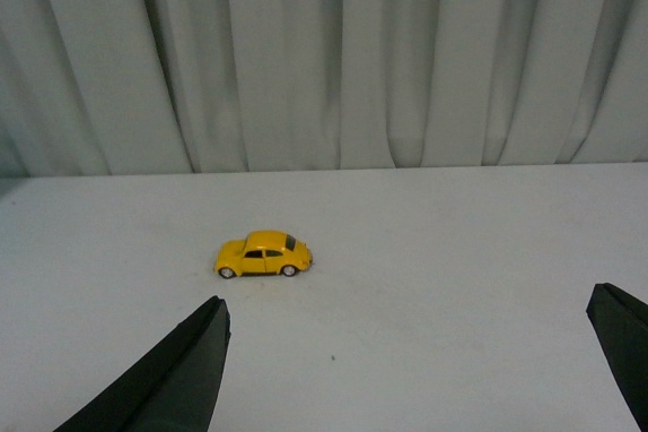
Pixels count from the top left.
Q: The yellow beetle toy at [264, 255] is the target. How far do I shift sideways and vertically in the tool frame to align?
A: Left by 103 mm and down by 218 mm.
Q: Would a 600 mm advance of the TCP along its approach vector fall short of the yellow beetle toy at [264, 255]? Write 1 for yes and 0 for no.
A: 0
